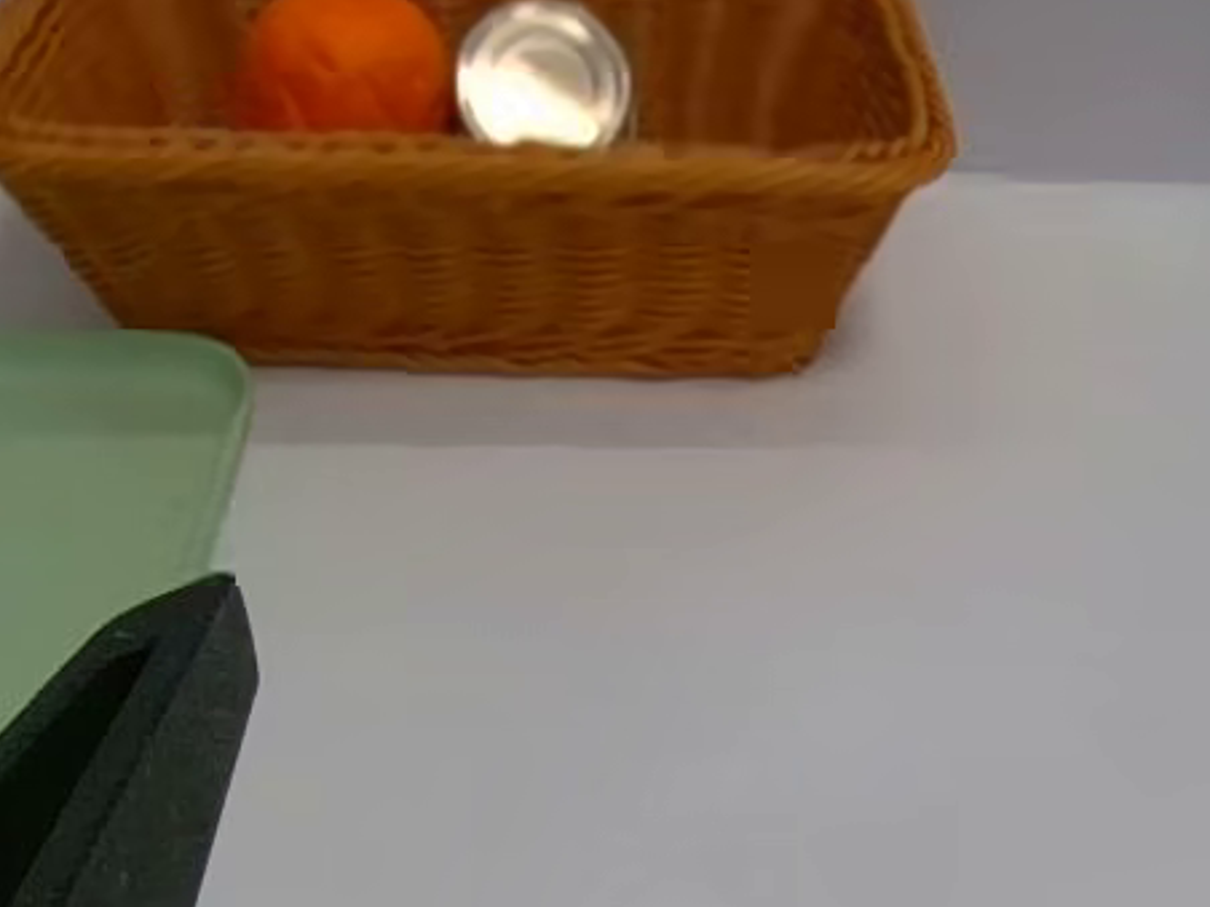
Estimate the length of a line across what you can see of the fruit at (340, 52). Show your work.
Actual span ≈ 6.6 cm
Edges: (245, 51), (448, 54)
Span in the image = √((448 − 245)² + (54 − 51)²) = 203 px
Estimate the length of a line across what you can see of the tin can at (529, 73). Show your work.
Actual span ≈ 5.8 cm
Edges: (456, 73), (630, 73)
Span in the image = 630 − 456 = 174 px
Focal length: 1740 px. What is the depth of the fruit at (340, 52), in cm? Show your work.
Distance = focal length × actual span / span in the image = 1740 × 6.6 / 203 = 56.6 cm
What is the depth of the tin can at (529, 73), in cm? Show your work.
Distance = focal length × actual span / span in the image = 1740 × 5.8 / 174 = 58.0 cm
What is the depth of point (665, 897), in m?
0.384
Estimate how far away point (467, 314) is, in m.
0.525
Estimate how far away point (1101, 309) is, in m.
0.603
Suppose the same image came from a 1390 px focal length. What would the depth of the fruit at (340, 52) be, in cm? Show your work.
Distance = focal length × actual span / span in the image = 1390 × 6.6 / 203 = 45.2 cm
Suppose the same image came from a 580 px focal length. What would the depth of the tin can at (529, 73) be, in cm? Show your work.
Distance = focal length × actual span / span in the image = 580 × 5.8 / 174 = 19.3 cm
